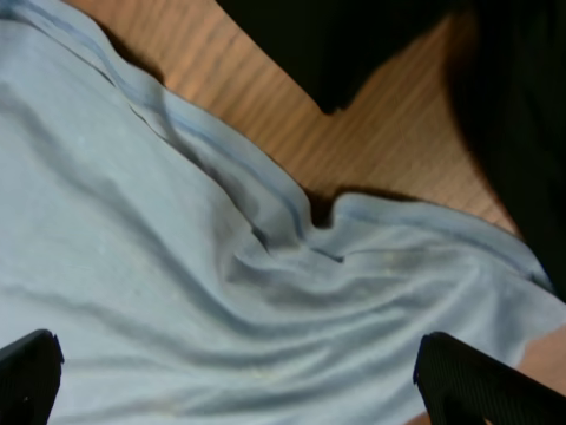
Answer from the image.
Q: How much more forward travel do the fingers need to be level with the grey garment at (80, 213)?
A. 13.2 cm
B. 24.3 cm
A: A.
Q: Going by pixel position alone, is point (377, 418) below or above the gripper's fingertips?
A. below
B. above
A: A.
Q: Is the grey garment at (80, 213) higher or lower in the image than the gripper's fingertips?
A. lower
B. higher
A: B.
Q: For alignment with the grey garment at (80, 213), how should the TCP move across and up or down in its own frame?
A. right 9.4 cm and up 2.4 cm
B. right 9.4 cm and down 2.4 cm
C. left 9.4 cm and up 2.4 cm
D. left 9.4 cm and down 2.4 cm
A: D.
